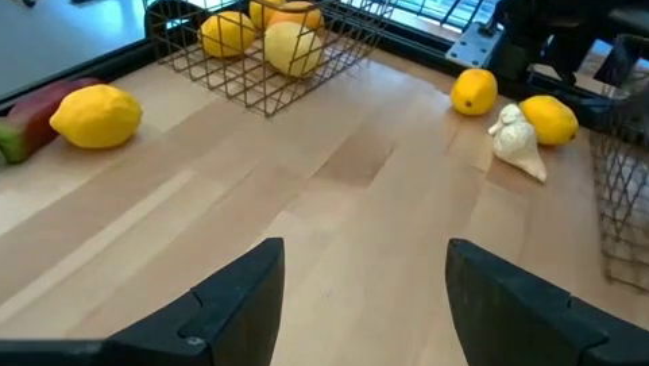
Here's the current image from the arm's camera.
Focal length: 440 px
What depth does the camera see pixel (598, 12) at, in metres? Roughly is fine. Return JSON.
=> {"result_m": 0.78}
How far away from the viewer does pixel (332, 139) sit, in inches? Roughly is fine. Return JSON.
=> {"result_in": 17}
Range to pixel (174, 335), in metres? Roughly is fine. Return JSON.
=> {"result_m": 0.06}
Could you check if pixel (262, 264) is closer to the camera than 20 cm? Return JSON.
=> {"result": true}
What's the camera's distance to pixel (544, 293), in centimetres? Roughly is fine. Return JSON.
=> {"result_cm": 8}
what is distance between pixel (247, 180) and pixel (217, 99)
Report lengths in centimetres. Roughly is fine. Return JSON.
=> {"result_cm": 13}
